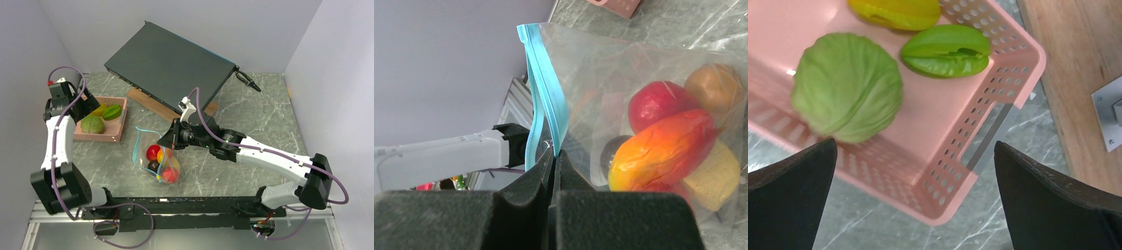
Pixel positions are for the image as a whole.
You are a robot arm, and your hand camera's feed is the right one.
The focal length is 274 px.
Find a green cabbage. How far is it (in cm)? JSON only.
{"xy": [846, 86], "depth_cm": 21.9}
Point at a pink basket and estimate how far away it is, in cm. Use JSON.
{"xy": [987, 101], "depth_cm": 31.9}
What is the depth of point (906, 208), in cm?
25.3
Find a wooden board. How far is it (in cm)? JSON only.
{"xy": [1101, 75], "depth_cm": 39.8}
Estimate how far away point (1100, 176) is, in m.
0.42
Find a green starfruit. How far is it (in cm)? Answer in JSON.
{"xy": [947, 51], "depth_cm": 28.1}
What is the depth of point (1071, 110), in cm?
38.9
